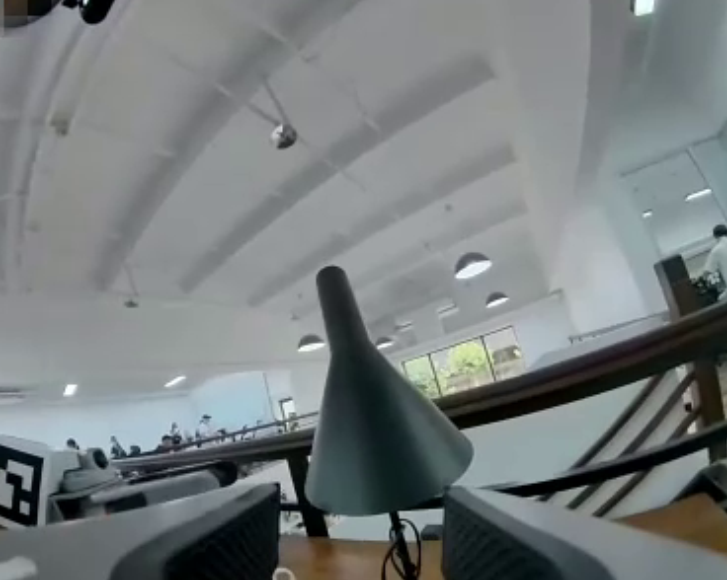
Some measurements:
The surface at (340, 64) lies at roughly 2.56 metres from the camera.
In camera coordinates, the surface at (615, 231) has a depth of 2.53 metres.
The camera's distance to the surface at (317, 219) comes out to 4.57 metres.
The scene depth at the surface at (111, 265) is 3.80 metres.
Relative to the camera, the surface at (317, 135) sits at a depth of 3.28 metres.
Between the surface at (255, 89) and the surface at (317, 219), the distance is 2.23 metres.
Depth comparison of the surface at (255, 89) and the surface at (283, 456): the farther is the surface at (255, 89).
